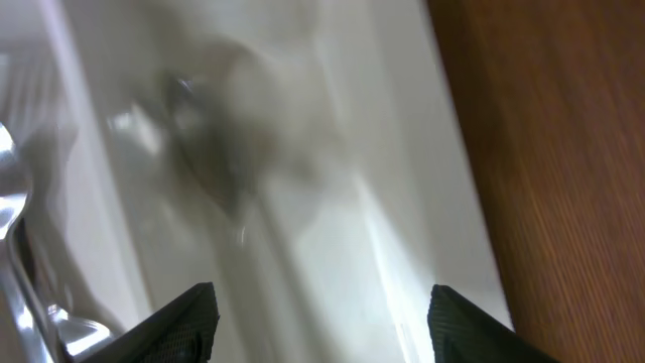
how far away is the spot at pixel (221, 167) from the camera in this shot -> Somewhere near 15 centimetres.
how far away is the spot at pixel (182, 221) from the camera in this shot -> Somewhere near 15 centimetres.
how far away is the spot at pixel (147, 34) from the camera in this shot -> Somewhere near 15 centimetres.
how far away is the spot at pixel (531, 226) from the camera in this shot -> Somewhere near 17 centimetres.
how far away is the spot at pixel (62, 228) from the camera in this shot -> Somewhere near 15 centimetres.
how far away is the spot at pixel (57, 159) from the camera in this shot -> Somewhere near 15 centimetres.
